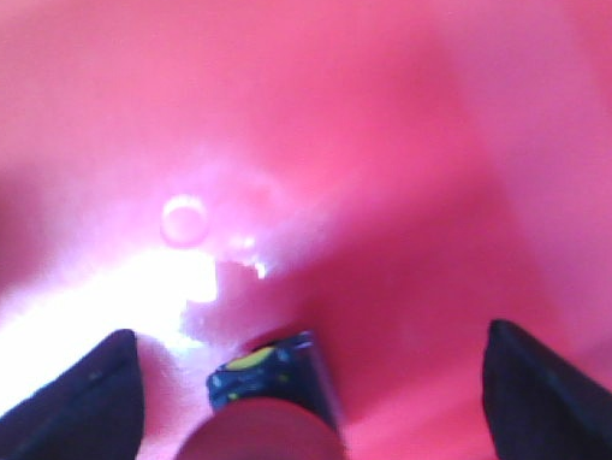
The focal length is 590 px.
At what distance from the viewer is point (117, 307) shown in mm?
198

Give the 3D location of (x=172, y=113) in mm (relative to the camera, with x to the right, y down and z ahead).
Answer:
(-44, -39, 196)

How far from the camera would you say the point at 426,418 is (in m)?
0.199

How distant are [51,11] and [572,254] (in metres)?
0.189

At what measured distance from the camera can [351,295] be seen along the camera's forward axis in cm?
19.7

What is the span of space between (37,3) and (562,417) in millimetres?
194

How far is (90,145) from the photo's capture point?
0.645 feet

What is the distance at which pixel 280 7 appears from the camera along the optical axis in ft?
0.635

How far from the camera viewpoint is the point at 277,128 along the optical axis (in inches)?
7.70

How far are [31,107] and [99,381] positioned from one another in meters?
0.134

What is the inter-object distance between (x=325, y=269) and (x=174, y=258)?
0.050 meters

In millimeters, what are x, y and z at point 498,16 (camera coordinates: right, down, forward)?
(63, -70, 192)

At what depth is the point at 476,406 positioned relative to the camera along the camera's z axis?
7.78 inches

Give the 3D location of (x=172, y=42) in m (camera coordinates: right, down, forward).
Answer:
(-0.044, -0.062, 0.195)

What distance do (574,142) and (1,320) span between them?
19.7cm

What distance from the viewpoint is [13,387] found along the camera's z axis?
200 mm

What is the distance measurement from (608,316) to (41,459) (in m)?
0.178

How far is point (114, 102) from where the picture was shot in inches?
7.71
